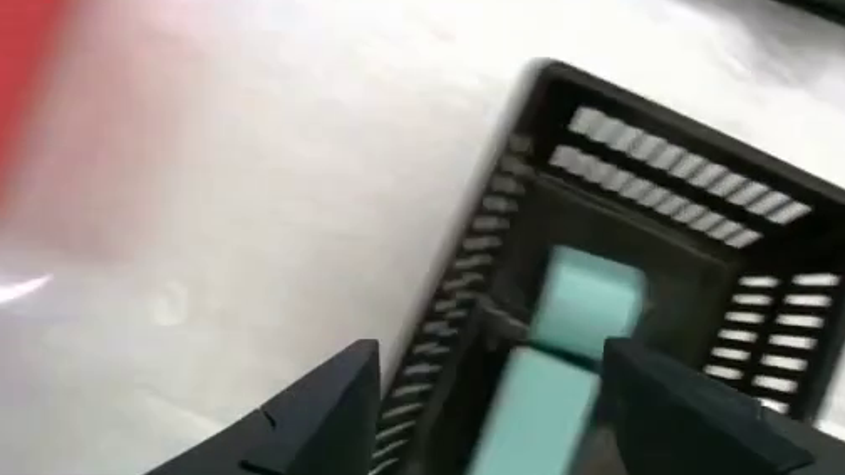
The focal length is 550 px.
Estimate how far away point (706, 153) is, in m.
0.162
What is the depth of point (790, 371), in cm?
16.0
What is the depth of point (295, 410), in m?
0.074
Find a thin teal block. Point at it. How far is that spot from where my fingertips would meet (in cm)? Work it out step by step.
Where the fingertips would meet: at (506, 370), depth ≈ 10.9 cm
Thin teal block: at (547, 393), depth ≈ 17.7 cm
Ahead = object depth - fingertip depth = 17.7 - 10.9 = 6.8 cm
Right of the fingertips ≈ 2.0 cm
Down from the fingertips ≈ 1.9 cm
Distance = sqrt(ahead^2 + right^2 + down^2) = sqrt(6.8^2 + 2.0^2 + 1.9^2) = 7.3 cm
